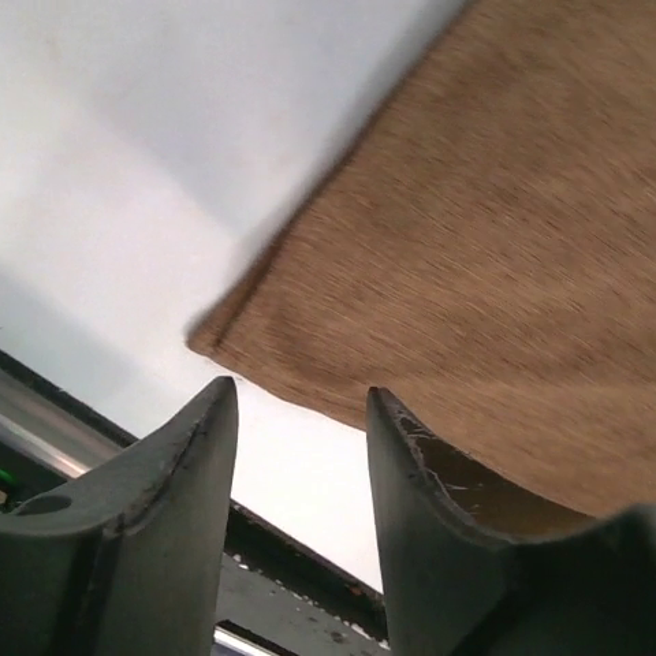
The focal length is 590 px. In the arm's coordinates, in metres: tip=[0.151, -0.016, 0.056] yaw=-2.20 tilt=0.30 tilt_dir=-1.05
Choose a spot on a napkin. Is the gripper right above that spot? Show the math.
Napkin: at (611, 246)
Where the gripper would land: (279, 299)
Offset right in the picture ≈ 0.108 m
Offset up in the picture ≈ 0.013 m
Picture right, in the arm's axes = (cos(yaw), sin(yaw)) = (cos(-2.20), sin(-2.20)) = (-0.589, -0.808)
Picture up, in the arm's axes = (-sin(yaw), cos(yaw)) = (0.808, -0.589)
Move = offset right × picture right + offset up × picture up = 0.108 × (-0.589, -0.808) + 0.013 × (0.808, -0.589) = (-0.053, -0.095) m
Target = tip + move = (0.151, -0.016) + (-0.053, -0.095) = (0.098, -0.111) m
Distance to move = √((-0.053)² + (-0.095)²) = 0.109 m
Lined up (within 0.02 m)? 0.109 ≥ 0.02, so no
